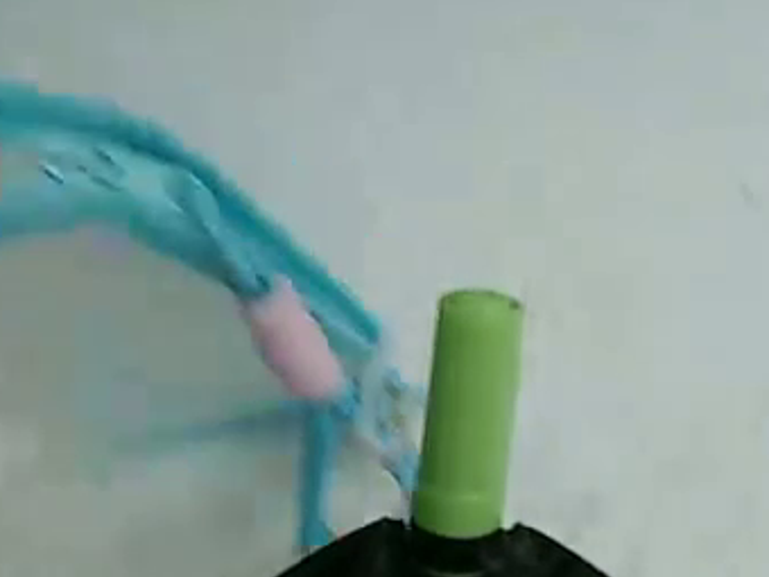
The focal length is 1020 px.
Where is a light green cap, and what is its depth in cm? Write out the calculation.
Location: (460, 492)
Edges: (454, 538), (484, 293)
Size in the image = √((484 - 454)² + (538 - 293)²) = 247 px
True size ≈ 3.1 cm
Depth = focal length · true size / size in the image = 1020 · 3.1 / 247 = 12.8 cm
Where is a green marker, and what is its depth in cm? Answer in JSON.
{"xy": [455, 537], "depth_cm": 13.0}
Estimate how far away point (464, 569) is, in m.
0.129
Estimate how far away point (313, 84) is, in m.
0.465
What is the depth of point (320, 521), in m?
0.350
